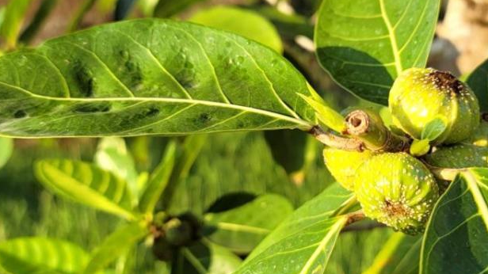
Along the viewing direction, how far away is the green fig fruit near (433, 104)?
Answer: Maybe 9.9 inches.
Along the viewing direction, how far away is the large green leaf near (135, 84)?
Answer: Maybe 10.5 inches.
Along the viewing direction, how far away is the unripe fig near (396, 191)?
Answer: Maybe 9.7 inches.
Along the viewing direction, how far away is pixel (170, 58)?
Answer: Maybe 10.6 inches.
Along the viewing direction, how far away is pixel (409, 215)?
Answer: Maybe 10.0 inches.
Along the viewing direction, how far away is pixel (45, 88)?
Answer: Maybe 10.2 inches.
